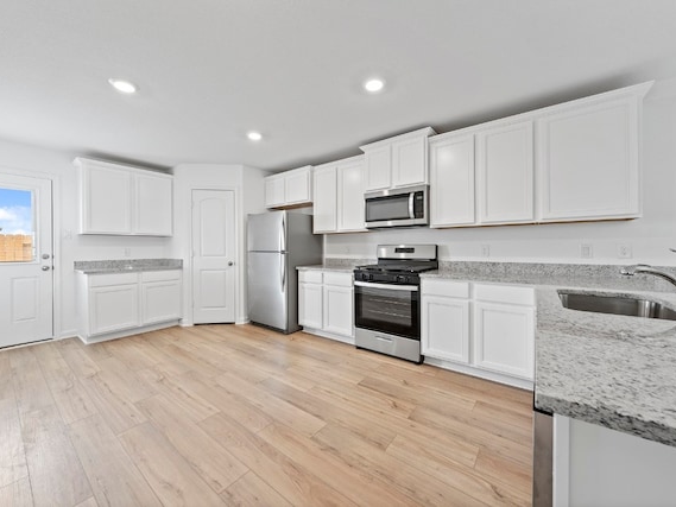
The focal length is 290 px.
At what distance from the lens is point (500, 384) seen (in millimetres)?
2444

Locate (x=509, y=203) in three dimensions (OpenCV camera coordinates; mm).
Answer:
(1481, -434, 2553)

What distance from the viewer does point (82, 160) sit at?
345 centimetres

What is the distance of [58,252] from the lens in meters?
3.51

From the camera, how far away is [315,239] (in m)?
4.16

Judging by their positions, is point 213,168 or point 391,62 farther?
point 213,168

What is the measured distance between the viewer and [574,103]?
7.40ft

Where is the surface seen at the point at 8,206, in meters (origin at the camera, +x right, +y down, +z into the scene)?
(-3.81, -0.55, 3.23)

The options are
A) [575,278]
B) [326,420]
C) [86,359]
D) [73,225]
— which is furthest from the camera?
[73,225]

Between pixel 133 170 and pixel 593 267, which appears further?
pixel 133 170

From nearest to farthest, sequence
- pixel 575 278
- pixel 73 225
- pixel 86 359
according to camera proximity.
pixel 575 278 < pixel 86 359 < pixel 73 225

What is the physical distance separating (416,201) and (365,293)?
3.62 feet

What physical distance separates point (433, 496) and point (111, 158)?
195 inches

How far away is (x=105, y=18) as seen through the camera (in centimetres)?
152

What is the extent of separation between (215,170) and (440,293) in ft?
11.5

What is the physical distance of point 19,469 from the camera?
4.84 feet

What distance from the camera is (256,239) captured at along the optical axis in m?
4.04

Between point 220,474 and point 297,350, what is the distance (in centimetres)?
171

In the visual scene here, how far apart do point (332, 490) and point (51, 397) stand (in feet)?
7.61

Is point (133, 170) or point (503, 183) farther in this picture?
point (133, 170)

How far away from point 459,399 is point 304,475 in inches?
50.9

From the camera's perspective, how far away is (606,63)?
6.47 ft

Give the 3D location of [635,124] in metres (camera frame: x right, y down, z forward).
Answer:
(2.08, -0.91, 2.09)
